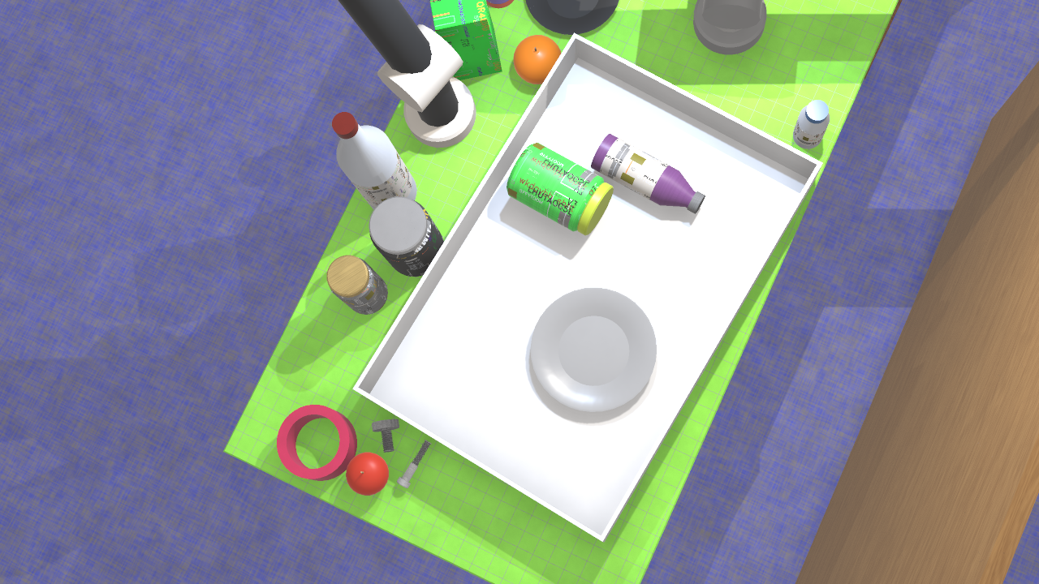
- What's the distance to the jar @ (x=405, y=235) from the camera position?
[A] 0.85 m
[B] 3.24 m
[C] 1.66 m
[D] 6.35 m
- C
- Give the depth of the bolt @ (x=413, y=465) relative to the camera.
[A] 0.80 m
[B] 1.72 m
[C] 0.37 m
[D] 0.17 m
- B
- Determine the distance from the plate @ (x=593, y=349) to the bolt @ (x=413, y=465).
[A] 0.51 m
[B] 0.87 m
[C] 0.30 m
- C
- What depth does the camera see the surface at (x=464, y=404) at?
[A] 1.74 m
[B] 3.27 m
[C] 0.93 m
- A
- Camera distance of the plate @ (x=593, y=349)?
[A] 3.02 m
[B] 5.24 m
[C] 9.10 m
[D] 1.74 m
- D
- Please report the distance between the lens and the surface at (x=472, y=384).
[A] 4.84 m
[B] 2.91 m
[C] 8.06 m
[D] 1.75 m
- D
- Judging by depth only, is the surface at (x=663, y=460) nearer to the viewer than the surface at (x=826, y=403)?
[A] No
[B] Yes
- B
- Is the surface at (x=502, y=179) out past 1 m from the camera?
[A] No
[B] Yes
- B
